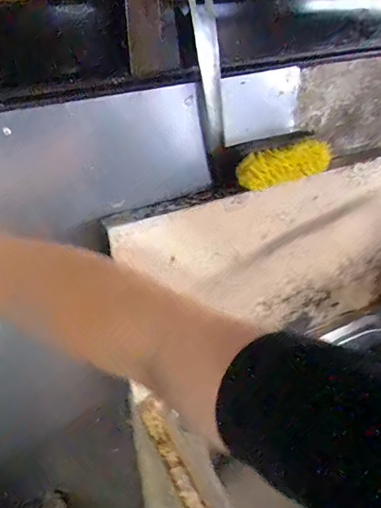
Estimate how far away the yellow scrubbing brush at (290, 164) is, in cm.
49.3
